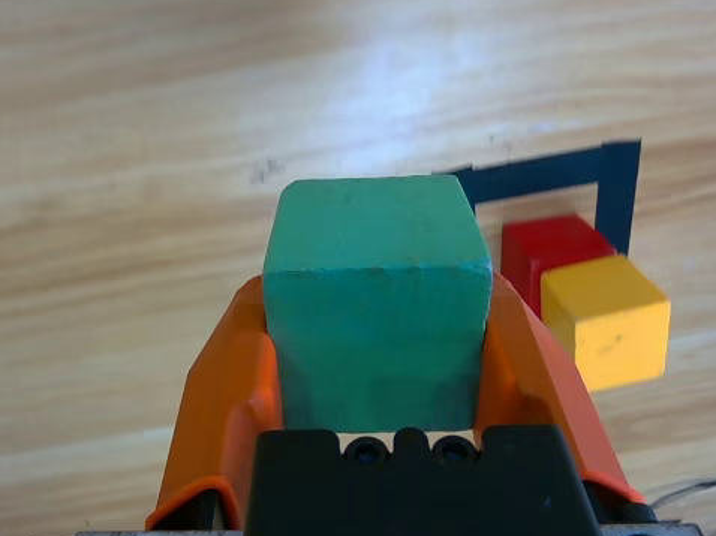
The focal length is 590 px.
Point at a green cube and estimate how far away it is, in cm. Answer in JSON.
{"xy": [376, 271], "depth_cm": 10.2}
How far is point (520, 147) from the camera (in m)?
0.278
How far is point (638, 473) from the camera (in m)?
0.403
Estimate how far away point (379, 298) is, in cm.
10.5
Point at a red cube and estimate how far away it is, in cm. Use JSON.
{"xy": [537, 247], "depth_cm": 27.6}
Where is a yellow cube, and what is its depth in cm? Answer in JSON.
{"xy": [602, 309], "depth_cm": 23.5}
